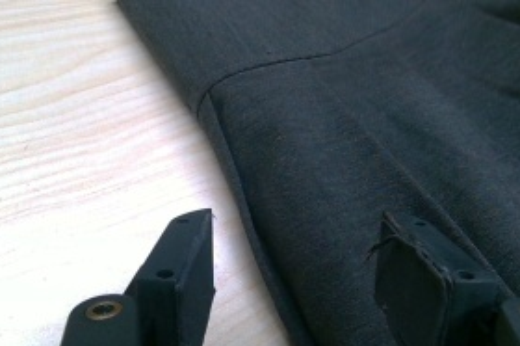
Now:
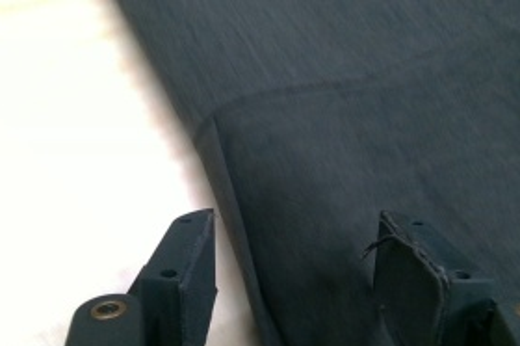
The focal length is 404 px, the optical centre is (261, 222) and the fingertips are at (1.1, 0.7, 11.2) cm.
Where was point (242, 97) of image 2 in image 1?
[230, 75]
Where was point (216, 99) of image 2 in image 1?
[208, 78]
